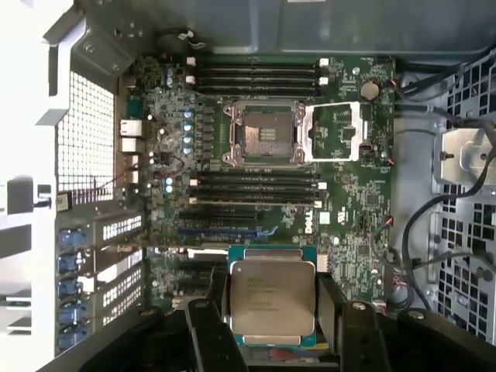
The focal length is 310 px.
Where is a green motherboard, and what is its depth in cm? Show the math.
Position in the image: (267, 147)
Opposite edges: (145, 180), (390, 180)
Apparent size = 390 - 145 = 245 px
Physical size ≈ 28.5 cm
Distance from the camera = focal length × physical size / apparent size = 310 × 28.5 / 245 = 36.1 cm
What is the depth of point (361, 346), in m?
0.087
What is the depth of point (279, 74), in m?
0.350
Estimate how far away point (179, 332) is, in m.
0.101
